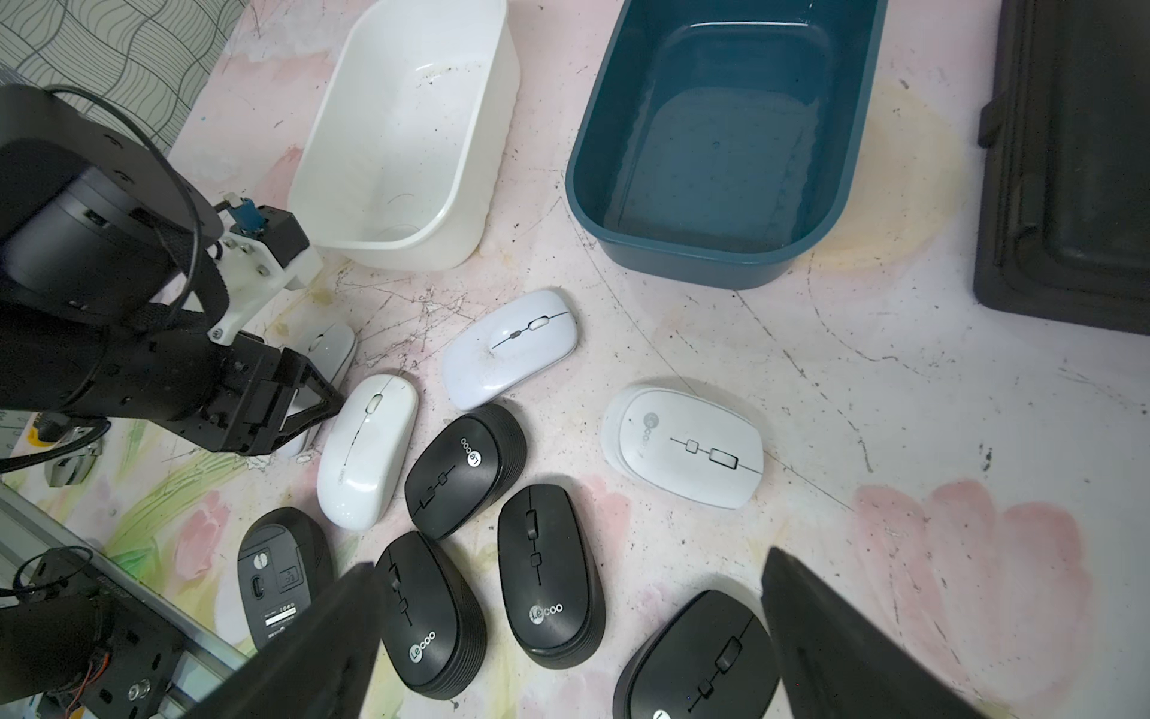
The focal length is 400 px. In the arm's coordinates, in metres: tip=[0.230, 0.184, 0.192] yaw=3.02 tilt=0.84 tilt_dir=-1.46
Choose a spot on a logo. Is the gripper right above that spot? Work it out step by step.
Logo: at (417, 647)
Where the gripper would land: (639, 535)
Error right in the picture ≈ -0.135 m
Error up in the picture ≈ -0.062 m
Picture right, in the arm's axes = (cos(yaw), sin(yaw)) = (cos(3.02), sin(3.02)) = (-0.993, 0.121)
Picture up, in the arm's axes = (-sin(yaw), cos(yaw)) = (-0.121, -0.993)
Move = error right × picture right + error up × picture up = -0.135 × (-0.993, 0.121) + (-0.062) × (-0.121, -0.993) = (0.142, 0.045) m
Target = tip + move = (0.230, 0.184) + (0.142, 0.045) = (0.372, 0.229) m
Length of the move = √(0.142² + 0.045²) = 0.149 m
Lined up (within 0.02 m)? 0.149 ≥ 0.02, so no
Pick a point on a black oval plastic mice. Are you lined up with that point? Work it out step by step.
Black oval plastic mice: at (548, 573)
Where the gripper would land: (639, 535)
Error right in the picture ≈ -0.052 m
Error up in the picture ≈ -0.019 m
Picture right, in the arm's axes = (cos(yaw), sin(yaw)) = (cos(3.02), sin(3.02)) = (-0.993, 0.121)
Picture up, in the arm's axes = (-sin(yaw), cos(yaw)) = (-0.121, -0.993)
Move = error right × picture right + error up × picture up = -0.052 × (-0.993, 0.121) + (-0.019) × (-0.121, -0.993) = (0.054, 0.013) m
Target = tip + move = (0.230, 0.184) + (0.054, 0.013) = (0.284, 0.197) m
Length of the move = √(0.054² + 0.013²) = 0.056 m
Lined up (within 0.02 m)? 0.056 ≥ 0.02, so no
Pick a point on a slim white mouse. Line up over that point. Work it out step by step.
Slim white mouse: at (365, 450)
Where the gripper would land: (639, 535)
Error right in the picture ≈ -0.193 m
Error up in the picture ≈ 0.050 m
Picture right, in the arm's axes = (cos(yaw), sin(yaw)) = (cos(3.02), sin(3.02)) = (-0.993, 0.121)
Picture up, in the arm's axes = (-sin(yaw), cos(yaw)) = (-0.121, -0.993)
Move = error right × picture right + error up × picture up = -0.193 × (-0.993, 0.121) + 0.050 × (-0.121, -0.993) = (0.186, -0.073) m
Target = tip + move = (0.230, 0.184) + (0.186, -0.073) = (0.416, 0.111) m
Length of the move = √(0.186² + (-0.073)²) = 0.200 m
Lined up before moving (within 0.02 m)? 0.200 ≥ 0.02, so no
